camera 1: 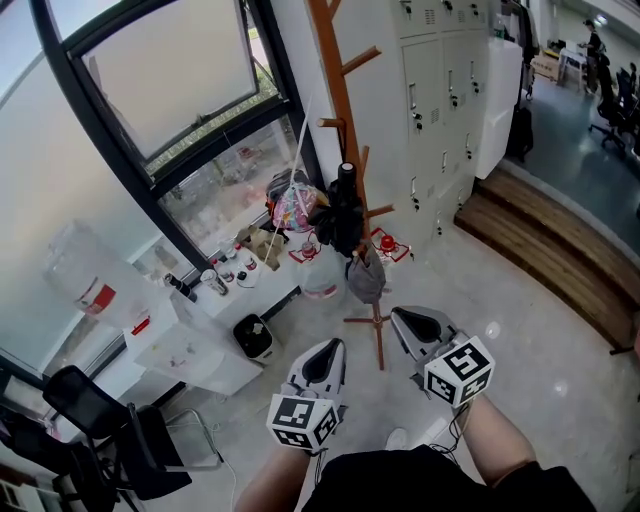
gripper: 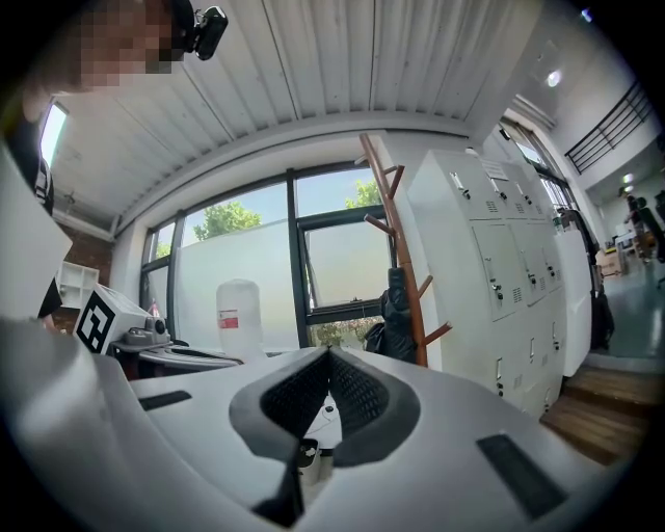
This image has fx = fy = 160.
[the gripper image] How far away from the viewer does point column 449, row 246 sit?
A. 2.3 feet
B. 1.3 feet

A. 2.3 feet

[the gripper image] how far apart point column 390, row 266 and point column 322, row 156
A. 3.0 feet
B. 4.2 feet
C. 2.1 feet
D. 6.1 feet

B. 4.2 feet

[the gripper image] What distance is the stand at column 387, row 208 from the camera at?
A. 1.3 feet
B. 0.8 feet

A. 1.3 feet

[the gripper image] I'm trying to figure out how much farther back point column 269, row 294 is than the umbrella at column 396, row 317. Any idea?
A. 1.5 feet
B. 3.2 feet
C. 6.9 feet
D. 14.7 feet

B. 3.2 feet

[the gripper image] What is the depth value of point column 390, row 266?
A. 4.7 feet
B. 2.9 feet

A. 4.7 feet

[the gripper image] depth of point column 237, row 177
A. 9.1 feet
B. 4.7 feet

B. 4.7 feet

